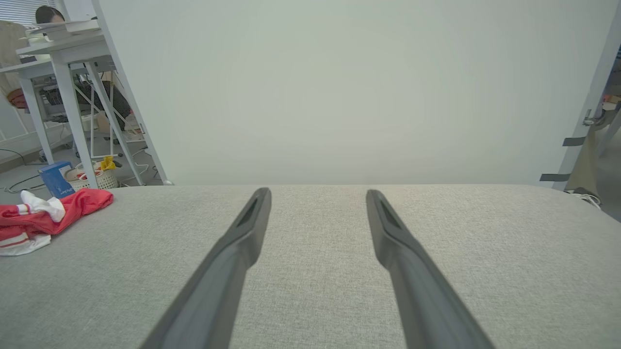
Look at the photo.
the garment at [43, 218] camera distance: 37.8 centimetres
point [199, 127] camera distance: 73.6 centimetres
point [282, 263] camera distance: 28.8 centimetres
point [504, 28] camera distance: 45.4 centimetres
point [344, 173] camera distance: 68.3 centimetres
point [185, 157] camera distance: 80.4 centimetres
